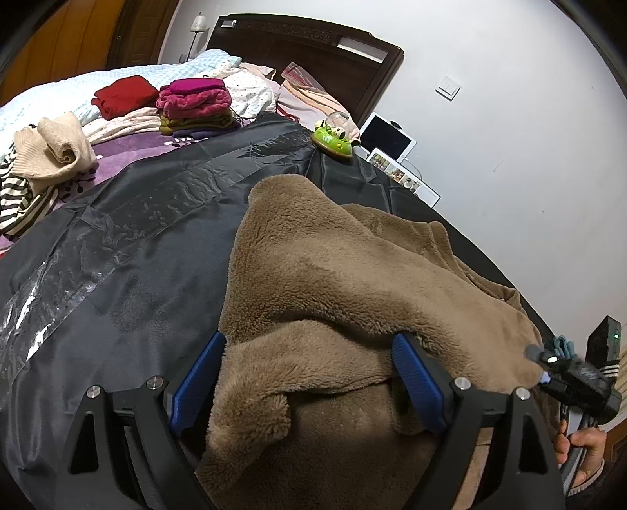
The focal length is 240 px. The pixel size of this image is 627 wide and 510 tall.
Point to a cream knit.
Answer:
[51,144]

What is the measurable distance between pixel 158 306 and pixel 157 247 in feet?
0.14

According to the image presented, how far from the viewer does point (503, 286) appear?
31.0 cm

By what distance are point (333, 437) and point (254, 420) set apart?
0.04 metres

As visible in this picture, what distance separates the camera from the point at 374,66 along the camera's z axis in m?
0.78

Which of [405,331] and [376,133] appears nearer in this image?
[405,331]

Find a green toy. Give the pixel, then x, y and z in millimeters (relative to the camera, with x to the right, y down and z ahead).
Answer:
(333,137), at (37, -206, 339)

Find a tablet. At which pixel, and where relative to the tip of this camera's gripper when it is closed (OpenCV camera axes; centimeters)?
[386,135], offset (29.6, -54.8, 66.5)

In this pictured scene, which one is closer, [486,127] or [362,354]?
[362,354]

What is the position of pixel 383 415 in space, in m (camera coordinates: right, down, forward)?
(0.037, 0.074, 0.102)

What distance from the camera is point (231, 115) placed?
69.4 centimetres

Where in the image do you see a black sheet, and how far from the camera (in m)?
[137, 282], 0.112 m

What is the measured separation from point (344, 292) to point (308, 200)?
0.07 m

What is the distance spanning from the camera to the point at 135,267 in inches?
4.58

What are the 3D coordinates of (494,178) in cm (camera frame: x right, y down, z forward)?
(76.2, -37.4, 72.7)

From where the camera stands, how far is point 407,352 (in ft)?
0.31

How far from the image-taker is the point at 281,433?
78 mm

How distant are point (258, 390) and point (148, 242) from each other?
0.12 metres

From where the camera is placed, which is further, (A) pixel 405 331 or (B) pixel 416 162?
(B) pixel 416 162

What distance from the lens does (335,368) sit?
98 millimetres

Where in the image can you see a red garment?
(125,95)

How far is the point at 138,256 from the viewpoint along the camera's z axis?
0.12 meters
